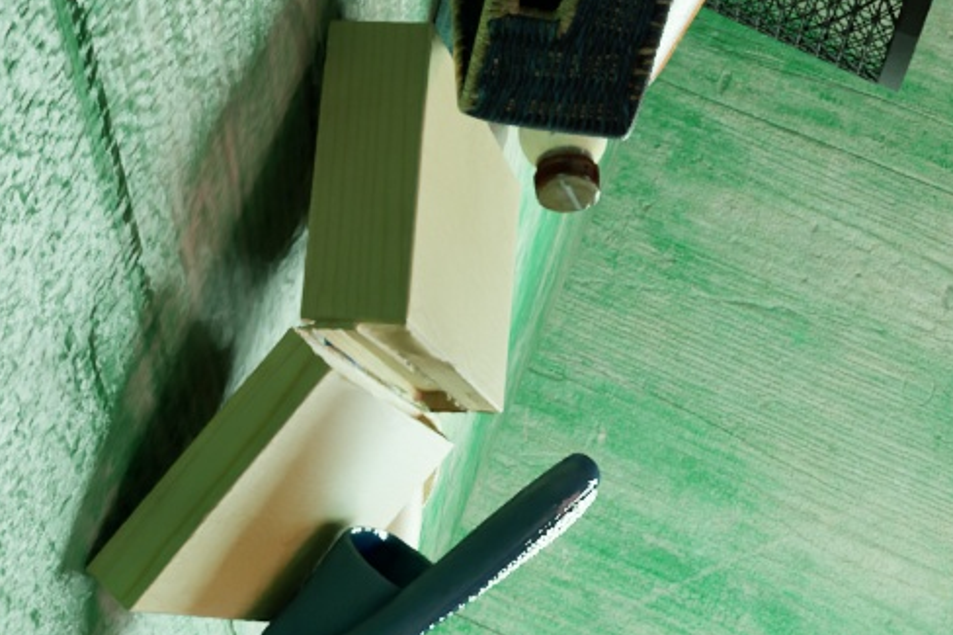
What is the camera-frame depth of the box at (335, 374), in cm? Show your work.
Opposite edges: (437, 33), (176, 616)
Actual span across the view ≈ 28.5 cm
Span in the image = √((437 − 176)² + (616 − 33)²) = 639 px
Focal length ≈ 1790 px
Distance from the camera = focal length × actual span / span in the image = 1790 × 28.5 / 639 = 79.8 cm
